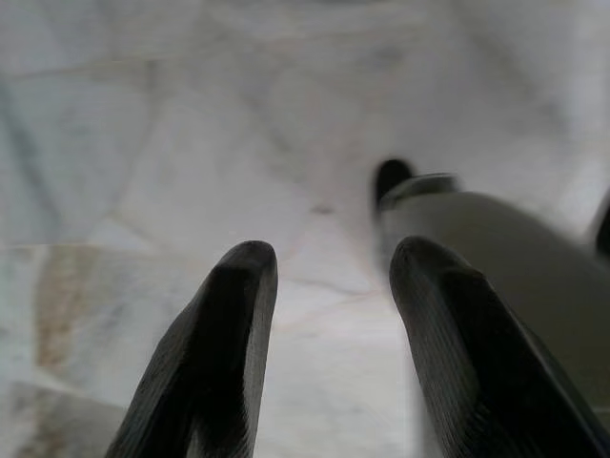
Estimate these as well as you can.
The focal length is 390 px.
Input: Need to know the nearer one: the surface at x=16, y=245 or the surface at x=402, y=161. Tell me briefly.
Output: The surface at x=402, y=161, by the look of it.
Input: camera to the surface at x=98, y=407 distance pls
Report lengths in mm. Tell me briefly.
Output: That's 857 mm.
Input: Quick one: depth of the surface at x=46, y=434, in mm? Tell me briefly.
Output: It's 893 mm away.
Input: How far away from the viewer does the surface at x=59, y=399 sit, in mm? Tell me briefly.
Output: 870 mm, roughly.
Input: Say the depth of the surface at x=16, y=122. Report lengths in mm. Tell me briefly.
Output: About 816 mm.
